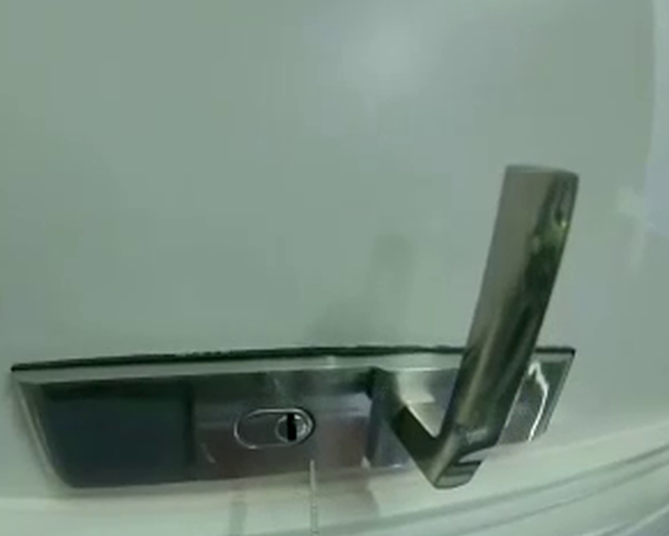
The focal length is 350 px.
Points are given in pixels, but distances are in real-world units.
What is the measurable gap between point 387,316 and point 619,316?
0.199 m

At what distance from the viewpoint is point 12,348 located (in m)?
0.121

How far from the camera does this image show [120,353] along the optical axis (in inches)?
5.40

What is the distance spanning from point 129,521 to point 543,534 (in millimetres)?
296

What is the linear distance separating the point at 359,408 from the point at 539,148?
170 millimetres

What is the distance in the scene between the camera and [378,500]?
16.7 centimetres

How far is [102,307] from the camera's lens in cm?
13.4

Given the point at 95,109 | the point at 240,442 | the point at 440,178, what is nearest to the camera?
the point at 95,109

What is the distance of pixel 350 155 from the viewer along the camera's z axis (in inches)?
6.19

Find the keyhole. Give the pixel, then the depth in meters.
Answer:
(274, 424), 0.153 meters

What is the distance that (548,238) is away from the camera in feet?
0.363

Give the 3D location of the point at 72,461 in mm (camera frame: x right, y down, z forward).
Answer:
(-130, 85, 123)

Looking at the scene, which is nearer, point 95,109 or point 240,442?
point 95,109

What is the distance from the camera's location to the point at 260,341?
0.514 ft

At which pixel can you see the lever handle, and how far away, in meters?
[516,323], 0.115 meters

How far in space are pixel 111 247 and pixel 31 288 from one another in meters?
0.042

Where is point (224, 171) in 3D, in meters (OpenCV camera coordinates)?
(-0.044, -0.041, 0.143)

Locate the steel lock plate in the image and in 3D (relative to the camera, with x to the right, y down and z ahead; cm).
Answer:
[143, 419], at (-8.9, 6.5, 13.4)

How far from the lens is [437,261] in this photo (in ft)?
0.580

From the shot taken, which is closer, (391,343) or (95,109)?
(95,109)

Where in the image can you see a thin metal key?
(313,507)
